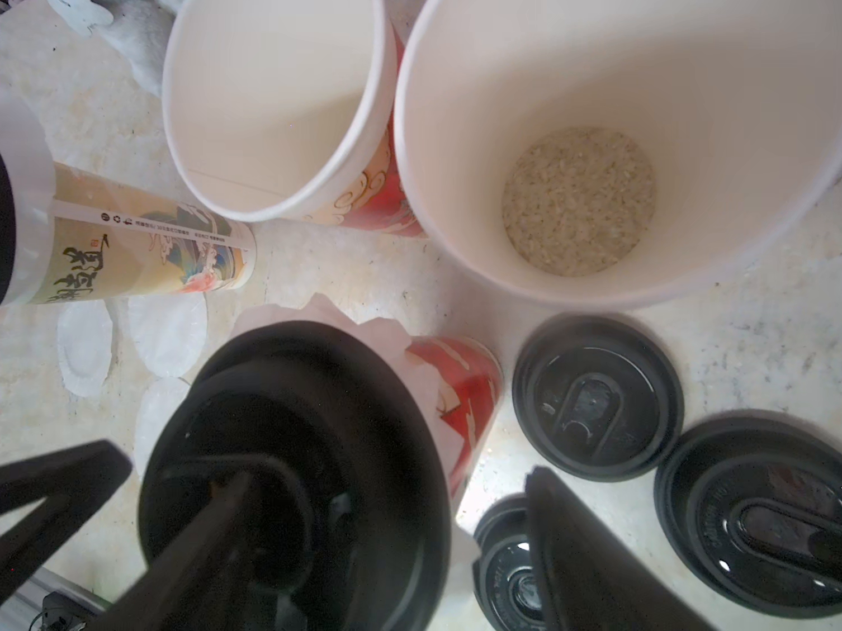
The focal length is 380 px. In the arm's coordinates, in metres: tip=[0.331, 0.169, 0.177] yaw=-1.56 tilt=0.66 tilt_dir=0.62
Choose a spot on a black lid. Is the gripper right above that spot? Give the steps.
Black lid: at (596, 385)
Where the gripper would land: (392, 504)
Offset right in the picture ≈ 0.058 m
Offset up in the picture ≈ 0.009 m
Picture right, in the arm's axes = (cos(yaw), sin(yaw)) = (cos(-1.56), sin(-1.56)) = (0.011, -1.000)
Picture up, in the arm's axes = (-sin(yaw), cos(yaw)) = (1.000, 0.011)
Move = offset right × picture right + offset up × picture up = 0.058 × (0.011, -1.000) + 0.009 × (1.000, 0.011) = (0.010, -0.058) m
New position = tip + move = (0.331, 0.169) + (0.010, -0.058) = (0.341, 0.111) m
Distance to move = √(0.010² + (-0.058)²) = 0.059 m
Lined up (within 0.02 m)? 0.059 ≥ 0.02, so no
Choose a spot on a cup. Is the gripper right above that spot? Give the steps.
Cup: at (283, 54)
Where the gripper would land: (392, 504)
Offset right in the picture ≈ -0.065 m
Offset up in the picture ≈ 0.147 m
Picture right, in the arm's axes = (cos(yaw), sin(yaw)) = (cos(-1.56), sin(-1.56)) = (0.011, -1.000)
Picture up, in the arm's axes = (-sin(yaw), cos(yaw)) = (1.000, 0.011)
Move = offset right × picture right + offset up × picture up = -0.065 × (0.011, -1.000) + 0.147 × (1.000, 0.011) = (0.146, 0.067) m
New position = tip + move = (0.331, 0.169) + (0.146, 0.067) = (0.477, 0.236) m
Distance to move = √(0.146² + 0.067²) = 0.161 m
Lined up (within 0.02 m)? 0.161 ≥ 0.02, so no
